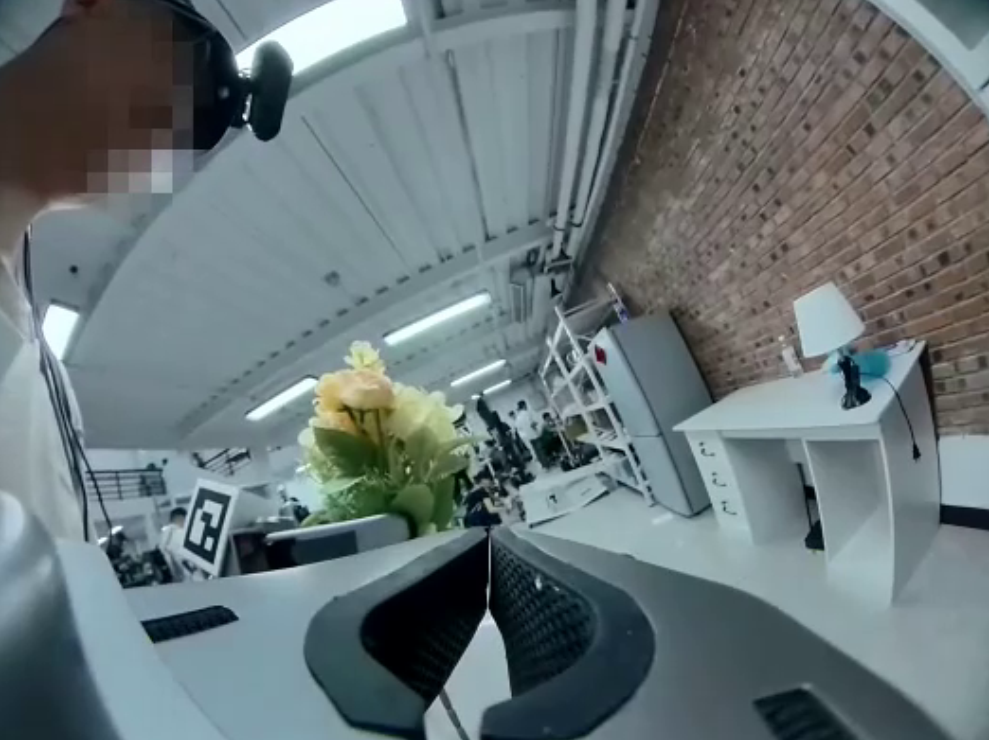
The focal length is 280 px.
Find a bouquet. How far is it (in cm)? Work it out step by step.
Location: (374, 432)
Edges: (306, 429), (472, 450)
Span in pixels = sqrt((472 - 306)^2 + (450 - 429)^2) = 167 px
Real span ≈ 12.7 cm
Distance = focal length * real span / span in pixels = 280 * 12.7 / 167 = 21.3 cm
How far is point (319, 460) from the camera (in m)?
0.193
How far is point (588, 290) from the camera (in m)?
3.172
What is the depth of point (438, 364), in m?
4.477
